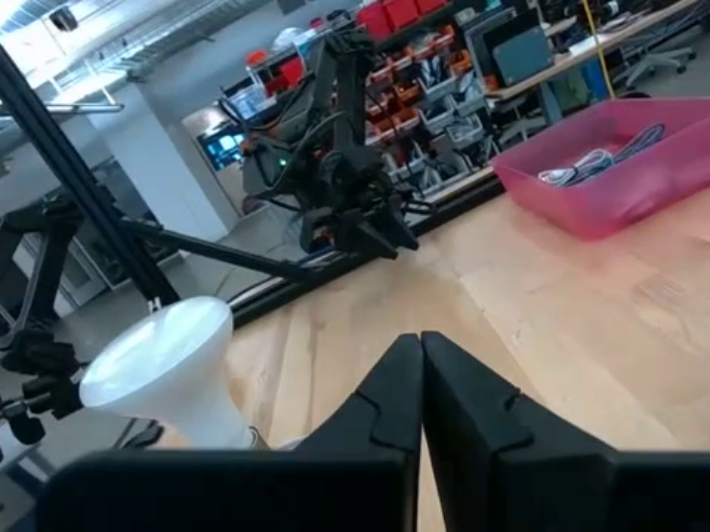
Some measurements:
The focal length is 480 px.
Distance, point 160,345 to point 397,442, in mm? around 241 millimeters
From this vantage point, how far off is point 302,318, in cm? around 68.6 centimeters
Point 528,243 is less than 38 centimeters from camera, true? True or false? false
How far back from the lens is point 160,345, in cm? around 27.1 centimeters
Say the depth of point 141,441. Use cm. around 57.7 centimeters
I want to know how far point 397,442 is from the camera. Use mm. around 59 millimeters
